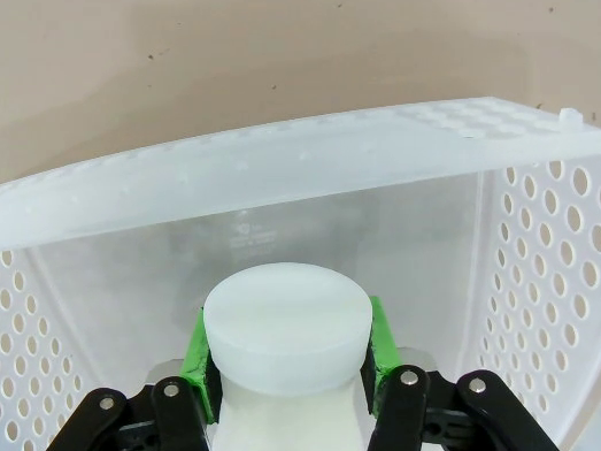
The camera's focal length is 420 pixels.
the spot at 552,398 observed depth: 13 cm
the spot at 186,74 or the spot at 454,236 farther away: the spot at 454,236
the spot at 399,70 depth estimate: 13 cm
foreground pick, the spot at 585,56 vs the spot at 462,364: the spot at 585,56
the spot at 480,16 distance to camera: 12 cm
